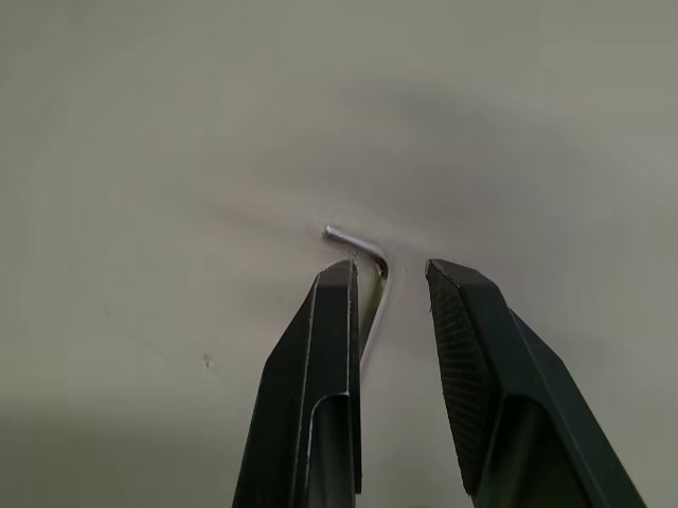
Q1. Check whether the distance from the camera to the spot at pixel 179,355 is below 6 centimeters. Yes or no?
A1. No.

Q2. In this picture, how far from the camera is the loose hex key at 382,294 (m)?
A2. 0.141 meters.

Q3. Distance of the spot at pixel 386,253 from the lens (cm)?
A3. 14.8 centimeters.

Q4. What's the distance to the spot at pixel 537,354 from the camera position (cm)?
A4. 6.4 centimeters.

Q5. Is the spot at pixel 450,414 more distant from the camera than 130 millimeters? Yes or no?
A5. No.

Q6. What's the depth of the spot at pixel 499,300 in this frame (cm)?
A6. 7.3 centimeters.

